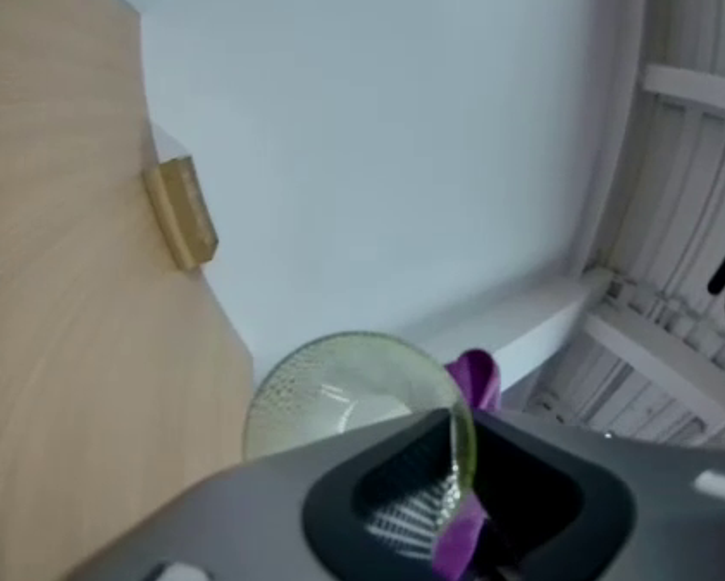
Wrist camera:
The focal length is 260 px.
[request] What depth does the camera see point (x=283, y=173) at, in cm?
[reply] Somewhere near 62.3 cm.
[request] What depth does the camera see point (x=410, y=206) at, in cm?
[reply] Somewhere near 76.9 cm.
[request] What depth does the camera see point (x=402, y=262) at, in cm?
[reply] Somewhere near 88.0 cm.
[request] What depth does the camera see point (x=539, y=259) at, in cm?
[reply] Somewhere near 113.5 cm.
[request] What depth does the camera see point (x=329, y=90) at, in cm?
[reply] Somewhere near 53.7 cm.
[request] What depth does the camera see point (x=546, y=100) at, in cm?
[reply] Somewhere near 64.9 cm.
